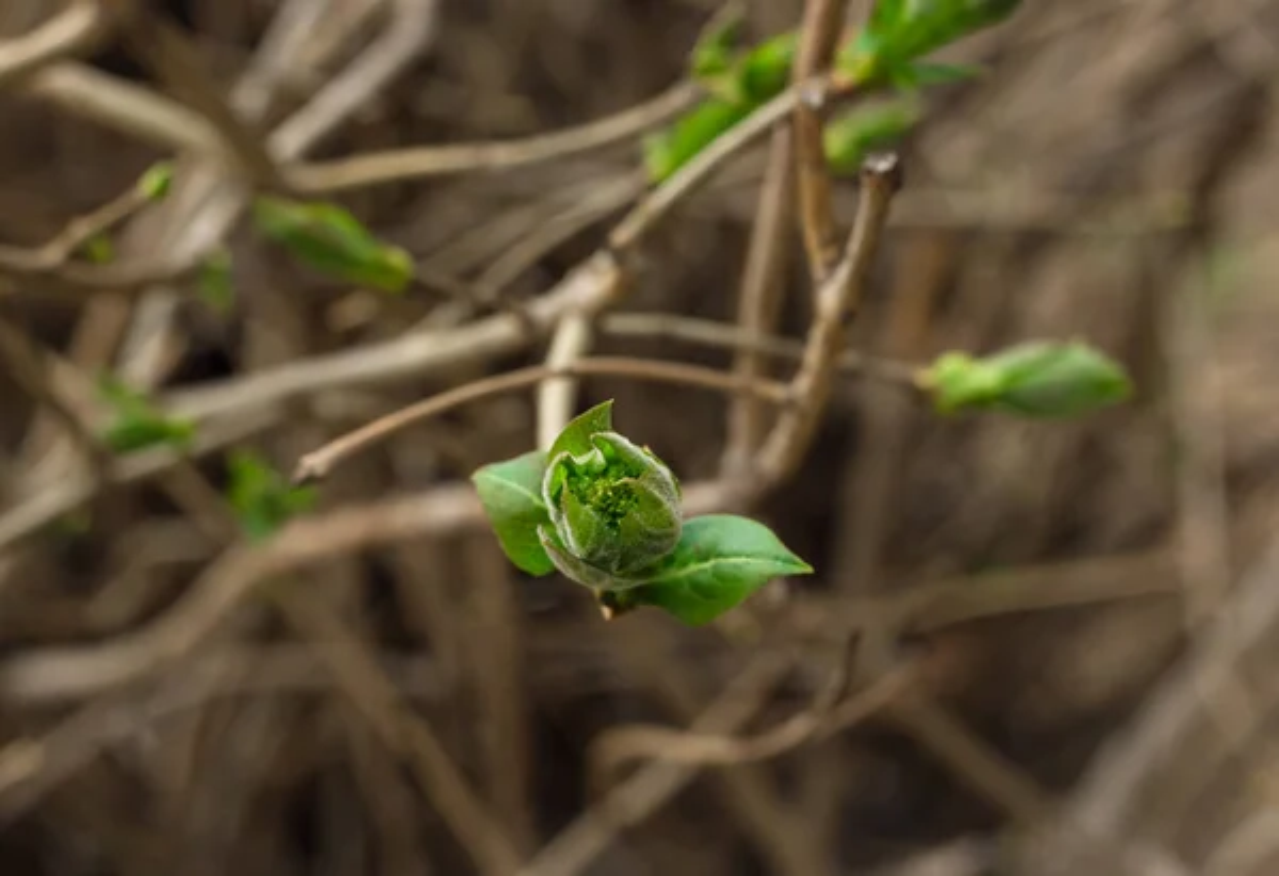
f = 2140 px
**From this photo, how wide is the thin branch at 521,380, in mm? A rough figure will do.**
2

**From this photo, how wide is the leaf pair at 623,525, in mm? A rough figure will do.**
17

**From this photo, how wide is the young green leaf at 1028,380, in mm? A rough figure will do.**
10

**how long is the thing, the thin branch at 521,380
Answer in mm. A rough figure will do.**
61

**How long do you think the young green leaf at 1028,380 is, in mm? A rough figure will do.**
30

